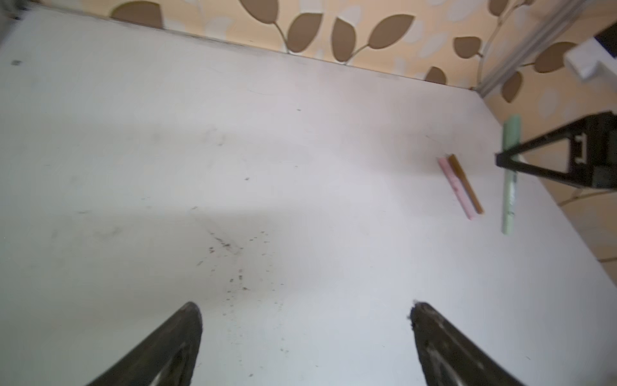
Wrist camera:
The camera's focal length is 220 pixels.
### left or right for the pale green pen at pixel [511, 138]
Right, judging by the image.

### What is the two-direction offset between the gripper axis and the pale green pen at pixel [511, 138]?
You'd move 25.0cm to the right and 2.6cm up.

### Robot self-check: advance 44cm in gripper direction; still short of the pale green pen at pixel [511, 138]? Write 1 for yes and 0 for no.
0

